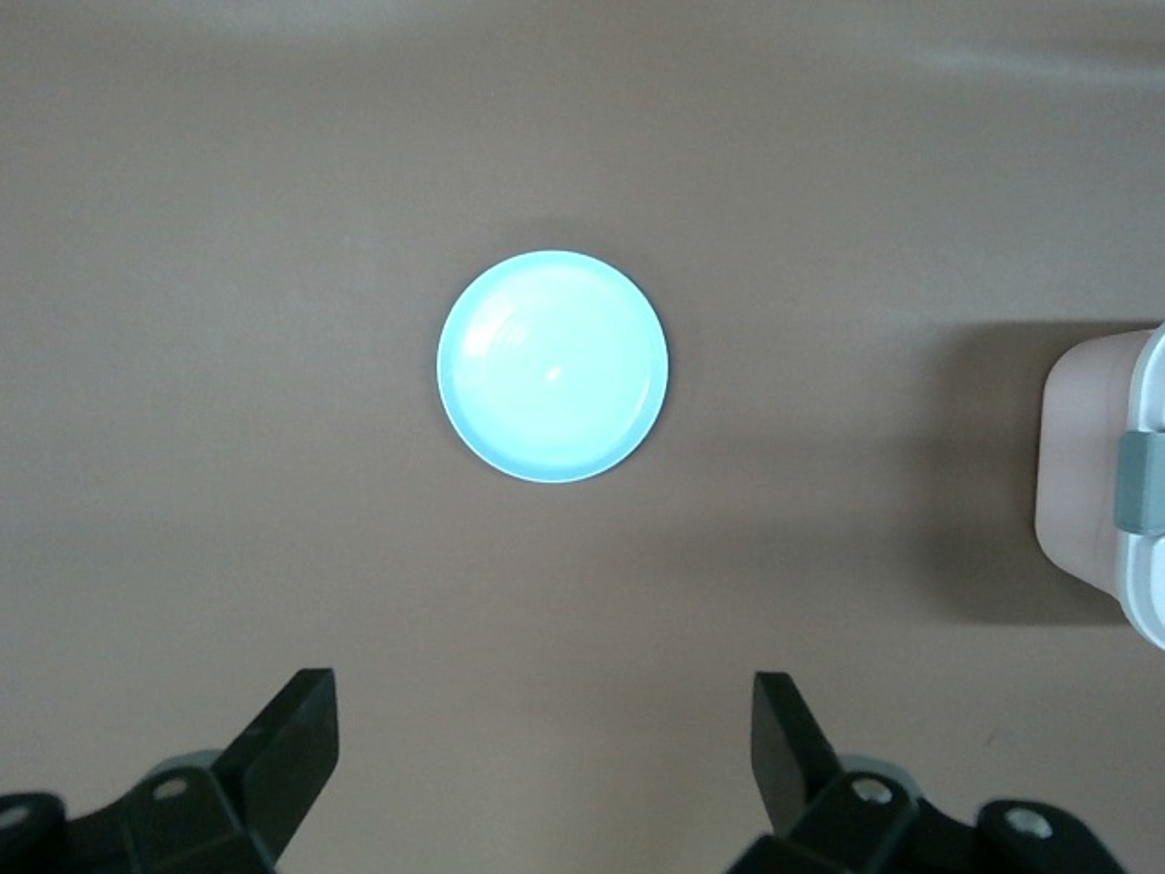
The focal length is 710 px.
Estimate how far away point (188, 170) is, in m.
0.572
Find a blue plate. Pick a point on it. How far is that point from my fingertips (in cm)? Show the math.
Where the fingertips would meet: at (544, 711), depth ≈ 16.4 cm
Blue plate: at (552, 354), depth ≈ 58.0 cm
Ahead = object depth − fingertip depth = 58.0 − 16.4 = 41.6 cm
Right of the fingertips ≈ -1.9 cm
Down from the fingertips ≈ -13.7 cm
Distance = √(ahead² + right² + down²) = √(41.6² + (-1.9)² + (-13.7)²) = 43.8 cm
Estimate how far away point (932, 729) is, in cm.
61.4
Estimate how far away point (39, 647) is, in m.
0.612
